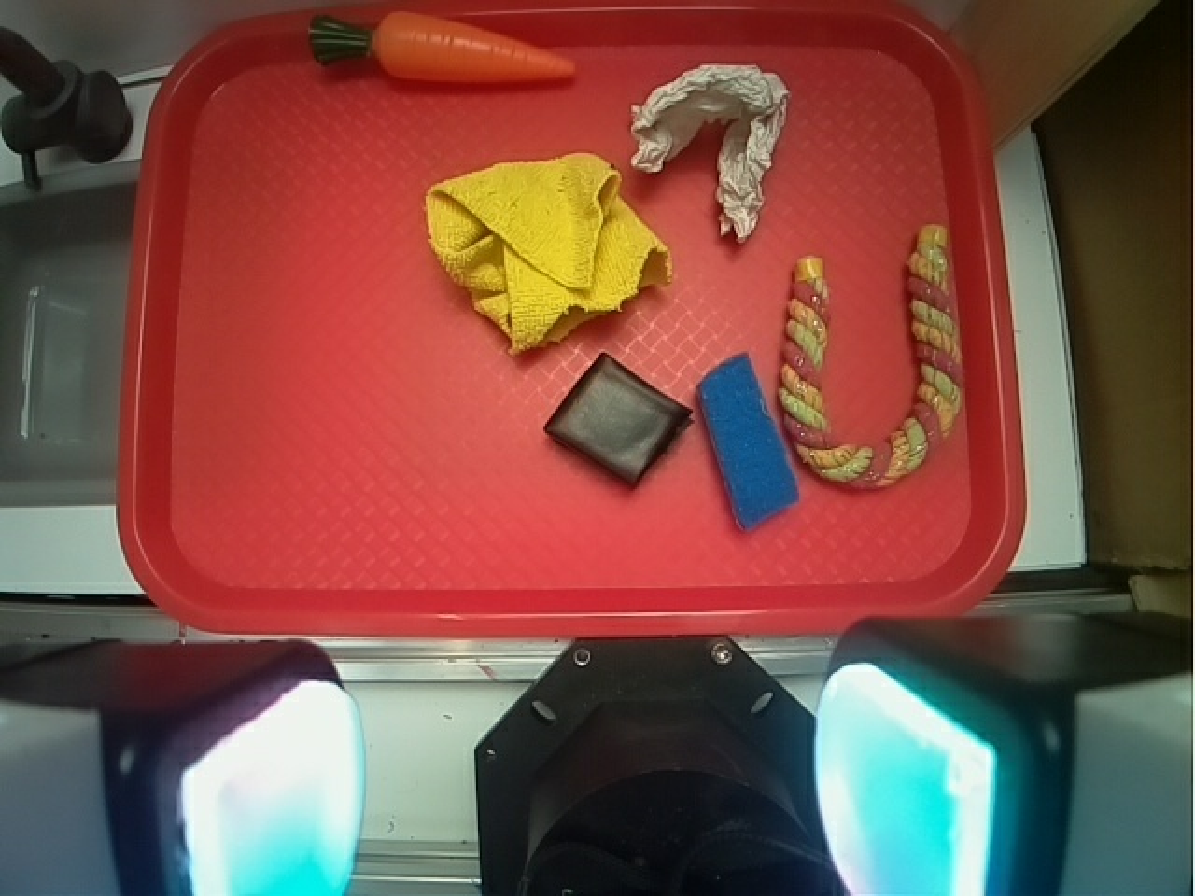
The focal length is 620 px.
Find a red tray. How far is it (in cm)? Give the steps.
Location: (338, 506)
Edges: (127, 318), (1009, 318)
Size in the image = 1009 − 127 = 882 px
Physical size ≈ 42.1 cm
Distance = focal length × physical size ÷ size in the image = 620 × 42.1 ÷ 882 = 29.6 cm
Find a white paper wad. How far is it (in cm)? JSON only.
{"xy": [745, 154], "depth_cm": 26.9}
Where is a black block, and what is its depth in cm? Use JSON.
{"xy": [617, 420], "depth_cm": 26.8}
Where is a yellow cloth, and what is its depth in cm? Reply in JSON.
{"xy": [546, 249], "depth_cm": 26.4}
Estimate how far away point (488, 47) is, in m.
0.294
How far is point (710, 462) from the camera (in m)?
0.287
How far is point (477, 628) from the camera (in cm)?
27.5
